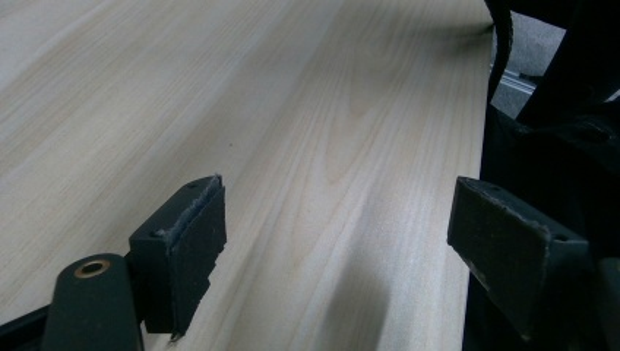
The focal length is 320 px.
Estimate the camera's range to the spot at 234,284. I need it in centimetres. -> Close to 11.7 centimetres.
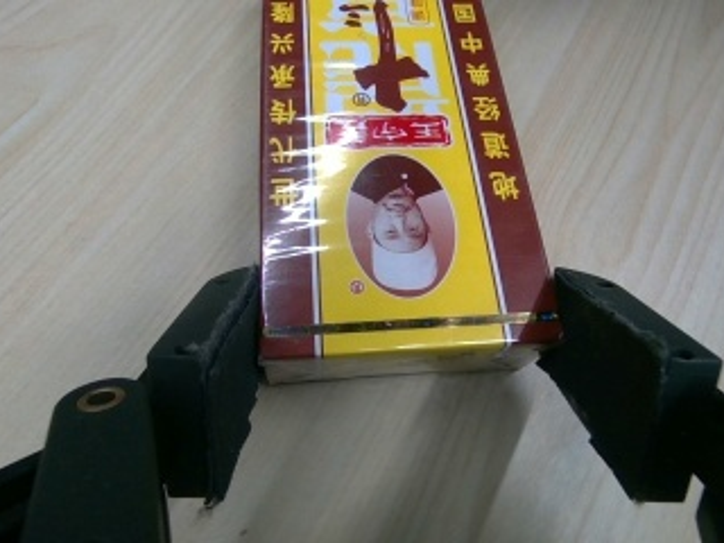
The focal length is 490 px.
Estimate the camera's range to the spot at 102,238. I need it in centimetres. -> Close to 12.2 centimetres.
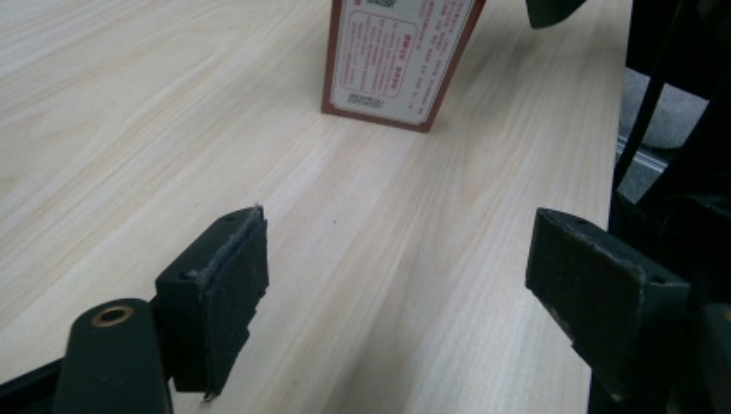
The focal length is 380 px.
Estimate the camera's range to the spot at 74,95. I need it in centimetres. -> Close to 17.6 centimetres.
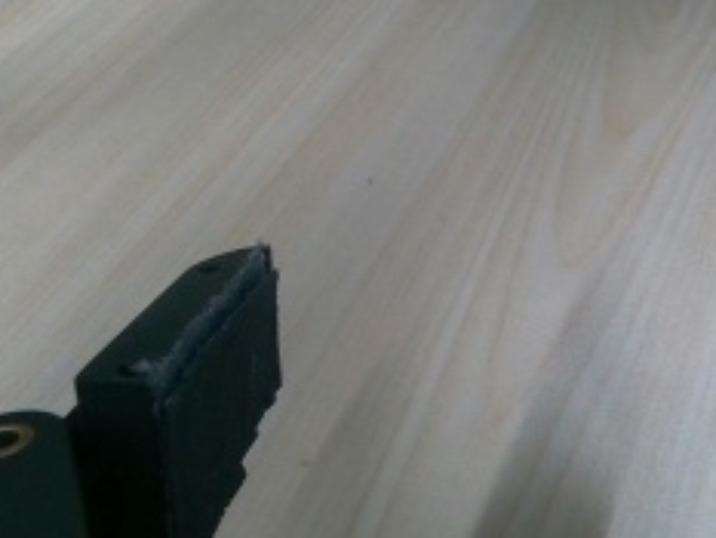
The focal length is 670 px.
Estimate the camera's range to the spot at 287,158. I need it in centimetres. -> Close to 15.8 centimetres.
